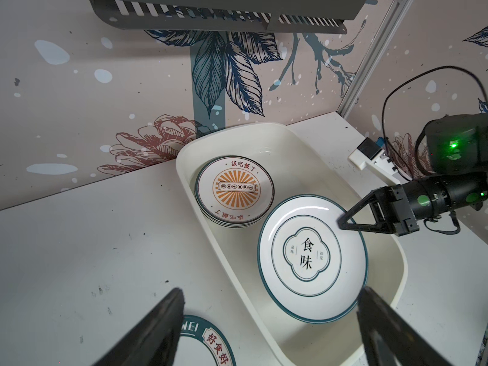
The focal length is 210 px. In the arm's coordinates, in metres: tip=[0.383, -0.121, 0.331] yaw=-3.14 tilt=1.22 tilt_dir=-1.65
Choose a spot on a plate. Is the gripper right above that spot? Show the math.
Plate: pixel (313, 262)
Going straight down, the gripper lands at: (225, 356)
Error right in the image ≈ 0.121 m
Error up in the image ≈ 0.107 m
Image right, in the arm's axes = (cos(yaw), sin(yaw)) = (cos(-3.14), sin(-3.14)) = (-1.000, -0.002)
Image up, in the arm's axes = (-sin(yaw), cos(yaw)) = (0.002, -1.000)
Move = error right · image right + error up · image up = 0.121 · (-1.000, -0.002) + 0.107 · (0.002, -1.000) = (-0.121, -0.107) m
Goal = tip + move = (0.383, -0.121) + (-0.121, -0.107) = (0.262, -0.228) m
Length of the move = √((-0.121)² + (-0.107)²) = 0.162 m
Lined up (within 0.02 m)? 0.162 ≥ 0.02, so no
